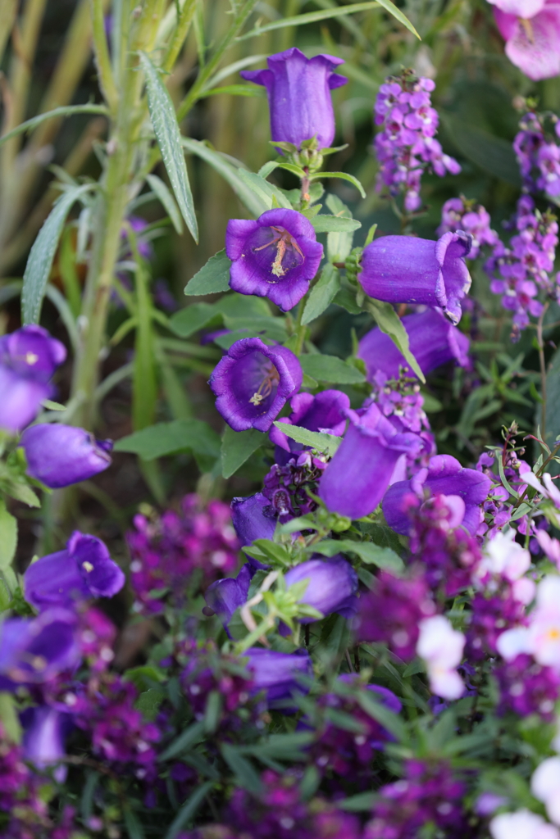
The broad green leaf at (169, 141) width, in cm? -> 1.1 centimeters.
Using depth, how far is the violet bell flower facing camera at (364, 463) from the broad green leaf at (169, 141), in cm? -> 18.3 centimeters.
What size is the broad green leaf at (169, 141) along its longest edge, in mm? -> 89 millimeters.
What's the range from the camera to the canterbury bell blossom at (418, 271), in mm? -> 525 millimeters.
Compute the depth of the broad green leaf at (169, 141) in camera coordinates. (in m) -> 0.529 meters.
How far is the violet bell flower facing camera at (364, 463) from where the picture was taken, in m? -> 0.457 meters.
